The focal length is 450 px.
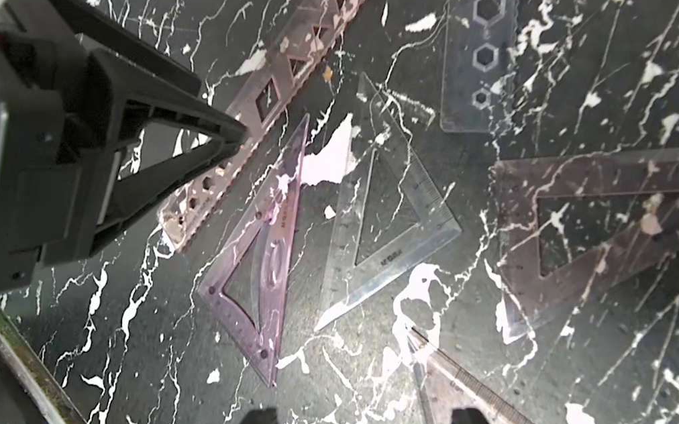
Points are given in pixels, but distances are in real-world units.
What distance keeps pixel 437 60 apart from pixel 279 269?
127 mm

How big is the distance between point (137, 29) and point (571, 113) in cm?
27.6

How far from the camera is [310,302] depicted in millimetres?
233

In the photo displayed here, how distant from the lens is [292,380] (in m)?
0.237

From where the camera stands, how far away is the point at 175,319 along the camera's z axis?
0.912ft

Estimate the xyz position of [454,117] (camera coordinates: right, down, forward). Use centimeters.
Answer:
(5.2, -4.0, 19.9)

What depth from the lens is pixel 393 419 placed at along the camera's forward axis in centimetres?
21.0

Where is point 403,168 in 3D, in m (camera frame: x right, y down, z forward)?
(0.030, -0.019, 0.210)

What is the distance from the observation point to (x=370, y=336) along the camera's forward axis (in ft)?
0.711

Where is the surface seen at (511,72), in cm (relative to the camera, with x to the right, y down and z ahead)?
(7.4, -5.6, 18.7)

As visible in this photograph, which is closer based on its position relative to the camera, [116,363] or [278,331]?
[278,331]

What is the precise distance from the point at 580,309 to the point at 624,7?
0.113 meters

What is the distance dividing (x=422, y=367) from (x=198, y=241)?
14.5 cm

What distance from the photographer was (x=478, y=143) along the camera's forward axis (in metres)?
0.194

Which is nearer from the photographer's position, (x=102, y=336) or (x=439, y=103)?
(x=439, y=103)

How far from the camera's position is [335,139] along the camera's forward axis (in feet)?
0.749

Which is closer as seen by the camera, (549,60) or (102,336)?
(549,60)

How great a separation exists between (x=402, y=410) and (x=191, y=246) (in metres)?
0.148

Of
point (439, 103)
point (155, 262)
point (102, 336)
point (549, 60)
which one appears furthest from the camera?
point (102, 336)

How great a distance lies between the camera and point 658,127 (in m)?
0.161

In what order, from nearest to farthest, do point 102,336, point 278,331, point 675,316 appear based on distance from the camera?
point 675,316
point 278,331
point 102,336

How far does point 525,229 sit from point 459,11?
0.096 meters

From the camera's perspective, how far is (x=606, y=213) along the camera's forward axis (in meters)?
0.169
